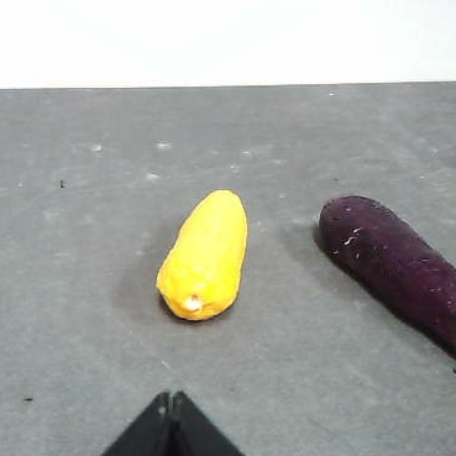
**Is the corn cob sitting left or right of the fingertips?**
right

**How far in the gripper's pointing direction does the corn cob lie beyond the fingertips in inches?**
7.1

